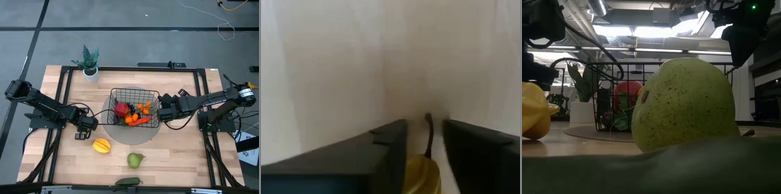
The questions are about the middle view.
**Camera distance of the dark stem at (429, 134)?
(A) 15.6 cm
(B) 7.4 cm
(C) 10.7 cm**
(C) 10.7 cm

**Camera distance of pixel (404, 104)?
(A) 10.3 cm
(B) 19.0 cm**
(A) 10.3 cm

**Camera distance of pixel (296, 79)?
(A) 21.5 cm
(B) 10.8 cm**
(B) 10.8 cm

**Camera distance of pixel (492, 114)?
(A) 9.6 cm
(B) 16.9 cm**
(A) 9.6 cm

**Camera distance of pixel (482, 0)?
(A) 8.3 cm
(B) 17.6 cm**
(A) 8.3 cm

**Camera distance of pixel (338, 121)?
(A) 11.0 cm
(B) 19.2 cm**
(A) 11.0 cm

